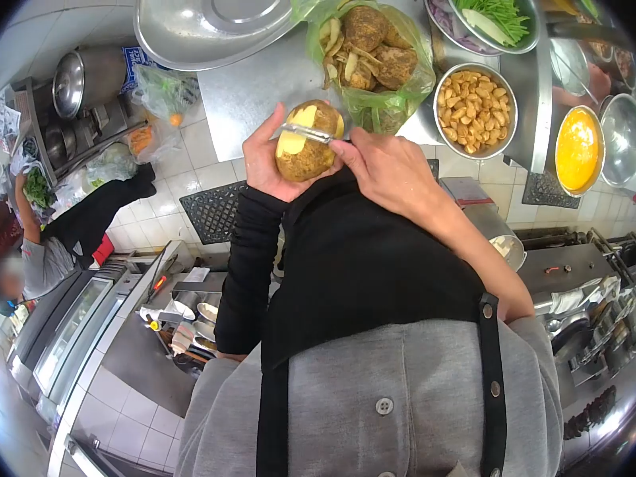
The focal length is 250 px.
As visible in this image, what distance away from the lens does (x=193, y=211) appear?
1697mm

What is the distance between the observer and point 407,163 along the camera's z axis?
0.850ft

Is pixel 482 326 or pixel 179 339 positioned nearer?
pixel 482 326

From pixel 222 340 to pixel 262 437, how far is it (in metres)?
0.230

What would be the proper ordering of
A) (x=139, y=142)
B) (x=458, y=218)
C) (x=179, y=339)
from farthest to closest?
(x=139, y=142), (x=179, y=339), (x=458, y=218)

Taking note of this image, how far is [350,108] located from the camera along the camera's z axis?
0.362 meters

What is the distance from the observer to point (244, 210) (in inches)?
12.53

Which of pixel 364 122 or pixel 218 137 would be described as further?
pixel 218 137

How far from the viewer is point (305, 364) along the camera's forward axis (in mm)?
182

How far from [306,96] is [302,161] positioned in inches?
8.00

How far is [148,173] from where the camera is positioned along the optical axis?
1497 mm

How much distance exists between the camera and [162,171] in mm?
1490

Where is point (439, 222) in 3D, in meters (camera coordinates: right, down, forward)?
(0.147, -0.020, 0.269)

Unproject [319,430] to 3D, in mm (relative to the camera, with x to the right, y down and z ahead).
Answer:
(2, 137, 135)

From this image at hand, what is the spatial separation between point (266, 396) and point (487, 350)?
0.653ft

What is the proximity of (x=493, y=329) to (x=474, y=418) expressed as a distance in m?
0.093

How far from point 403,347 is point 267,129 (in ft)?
0.915

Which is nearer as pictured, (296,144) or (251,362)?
(251,362)

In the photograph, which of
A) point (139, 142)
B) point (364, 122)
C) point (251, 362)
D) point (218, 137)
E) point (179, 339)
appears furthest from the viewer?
point (139, 142)

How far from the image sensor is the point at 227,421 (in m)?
0.158

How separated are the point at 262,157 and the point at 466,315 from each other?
286 mm

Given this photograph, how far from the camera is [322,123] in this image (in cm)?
27.9

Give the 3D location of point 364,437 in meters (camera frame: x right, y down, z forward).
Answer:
(0.033, 0.133, 0.121)
